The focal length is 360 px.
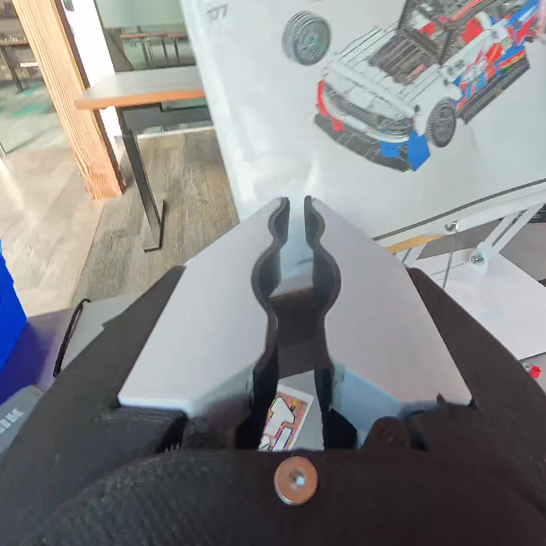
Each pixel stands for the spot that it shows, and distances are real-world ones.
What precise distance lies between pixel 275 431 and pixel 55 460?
0.892ft

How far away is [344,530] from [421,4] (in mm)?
266

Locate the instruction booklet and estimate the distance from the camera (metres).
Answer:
[404,65], 0.204 metres

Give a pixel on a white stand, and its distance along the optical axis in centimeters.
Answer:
(520, 311), 37.3 centimeters

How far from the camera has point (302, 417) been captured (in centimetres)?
31.9

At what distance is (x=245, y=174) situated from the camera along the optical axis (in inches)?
8.32

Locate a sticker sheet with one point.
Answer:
(283, 418)

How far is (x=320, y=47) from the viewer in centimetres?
19.6

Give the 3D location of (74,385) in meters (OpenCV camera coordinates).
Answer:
(-0.036, 0.020, 0.072)

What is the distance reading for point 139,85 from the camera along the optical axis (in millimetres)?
1496

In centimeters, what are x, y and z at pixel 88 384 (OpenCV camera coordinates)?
(-3.3, 2.0, 7.2)

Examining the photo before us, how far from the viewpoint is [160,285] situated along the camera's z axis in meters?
0.092

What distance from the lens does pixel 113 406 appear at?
0.225 ft

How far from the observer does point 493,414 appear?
0.063 m

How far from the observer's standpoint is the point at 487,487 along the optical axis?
0.168ft
